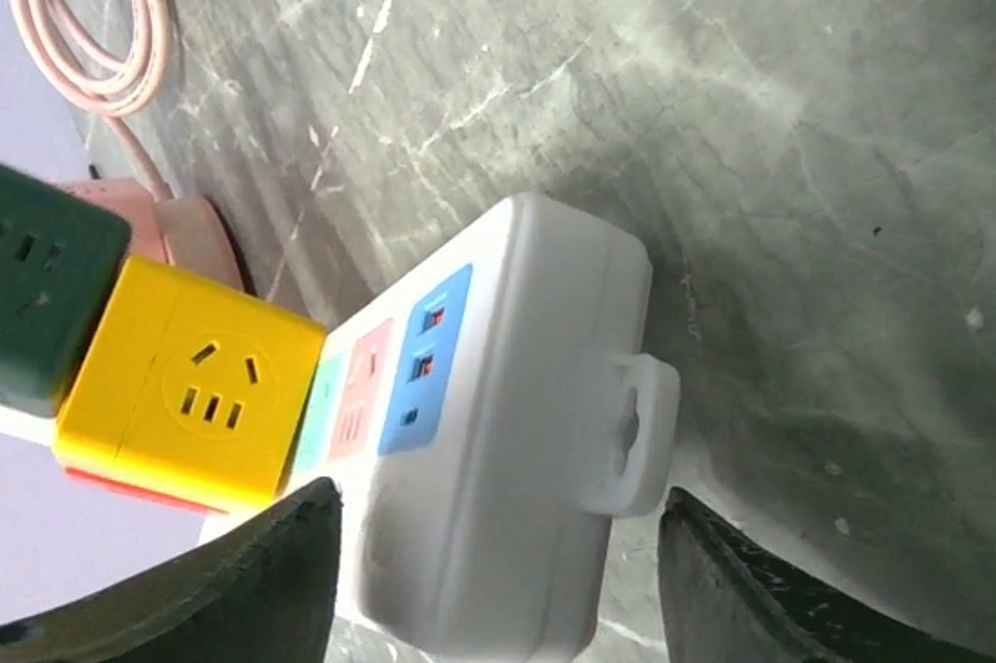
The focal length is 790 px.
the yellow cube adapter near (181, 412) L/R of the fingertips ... left
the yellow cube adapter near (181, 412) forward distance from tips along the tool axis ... 0.050 metres
